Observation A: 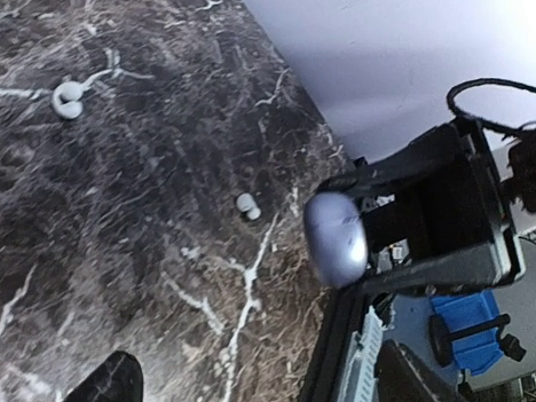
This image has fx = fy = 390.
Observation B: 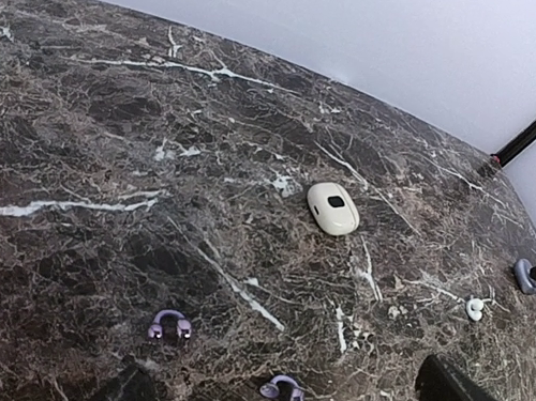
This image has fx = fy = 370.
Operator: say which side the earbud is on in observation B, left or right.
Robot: left
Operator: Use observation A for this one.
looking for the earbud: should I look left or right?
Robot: left
